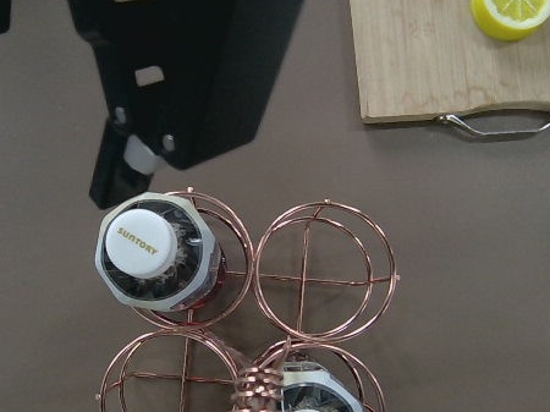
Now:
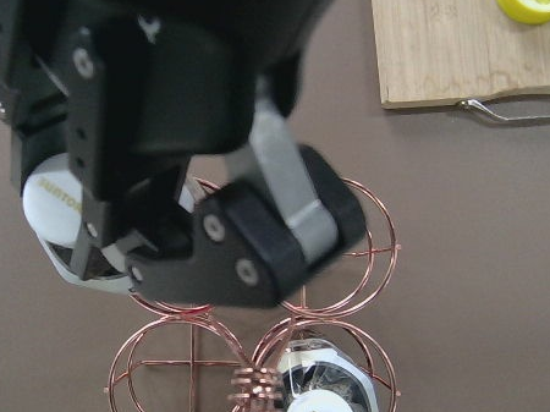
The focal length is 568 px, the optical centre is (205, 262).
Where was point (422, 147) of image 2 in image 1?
[402, 161]
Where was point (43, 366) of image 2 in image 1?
[25, 380]
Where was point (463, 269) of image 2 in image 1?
[443, 282]
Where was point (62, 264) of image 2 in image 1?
moved
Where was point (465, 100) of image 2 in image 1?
[443, 115]
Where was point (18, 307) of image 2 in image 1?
[0, 321]
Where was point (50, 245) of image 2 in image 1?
moved
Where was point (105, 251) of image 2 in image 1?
moved
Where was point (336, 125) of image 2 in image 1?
[317, 139]
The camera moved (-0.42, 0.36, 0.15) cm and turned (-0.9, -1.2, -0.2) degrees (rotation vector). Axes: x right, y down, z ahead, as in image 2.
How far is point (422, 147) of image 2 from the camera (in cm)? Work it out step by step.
Same point in image 1: (402, 161)
Lens distortion: small
With the camera's turn undone = (402, 161) rotated by (0.9, 1.2, 0.2) degrees = (416, 152)
Disparity in x = 416 - 422 = -6 px, too small to triangulate
Depth by eye ≈ 46.8 cm
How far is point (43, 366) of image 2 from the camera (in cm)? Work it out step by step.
Same point in image 1: (25, 380)
Lens distortion: small
With the camera's turn undone = (25, 380) rotated by (0.9, 1.2, 0.2) degrees = (38, 369)
Disparity in x = 38 - 43 = -5 px, too small to triangulate
Depth by eye ≈ 46.3 cm
